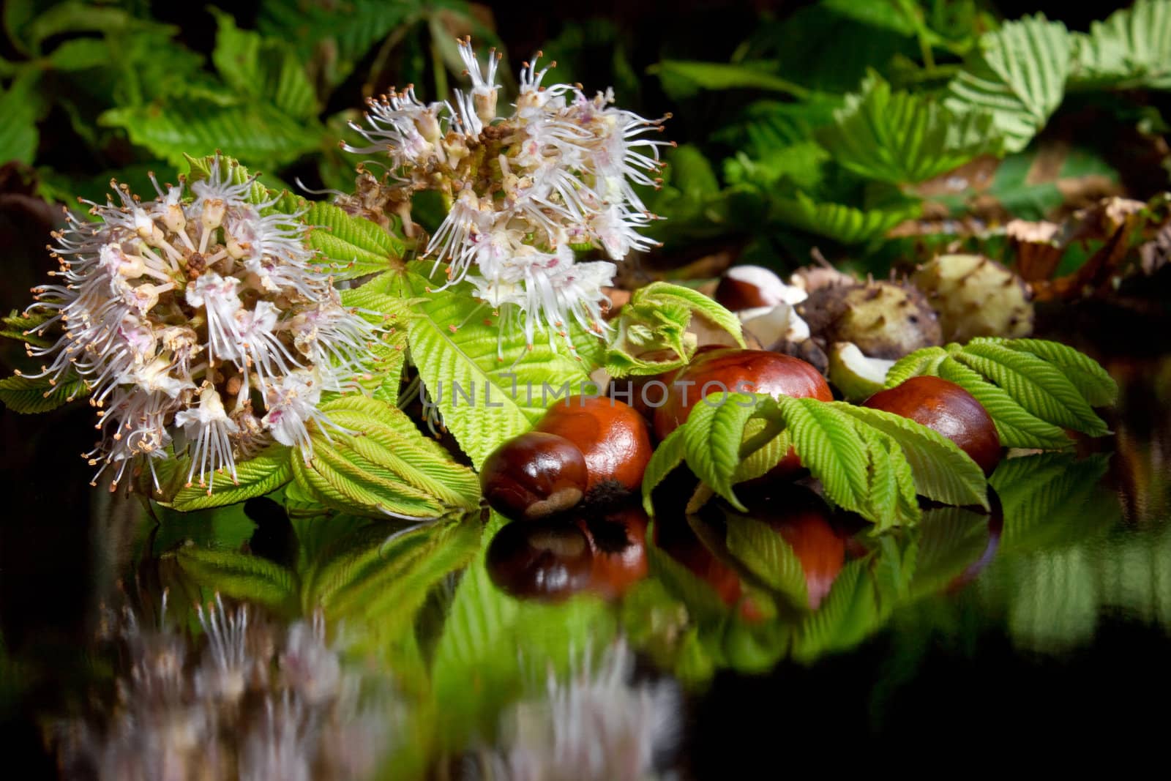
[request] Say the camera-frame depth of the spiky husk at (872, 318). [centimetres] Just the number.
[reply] 43.4
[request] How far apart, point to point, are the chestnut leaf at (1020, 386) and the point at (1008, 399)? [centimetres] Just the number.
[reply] 0.7
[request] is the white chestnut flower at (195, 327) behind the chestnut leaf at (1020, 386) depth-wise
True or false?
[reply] false
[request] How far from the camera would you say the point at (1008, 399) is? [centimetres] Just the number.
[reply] 33.4
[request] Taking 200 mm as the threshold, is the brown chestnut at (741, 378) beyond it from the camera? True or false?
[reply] true
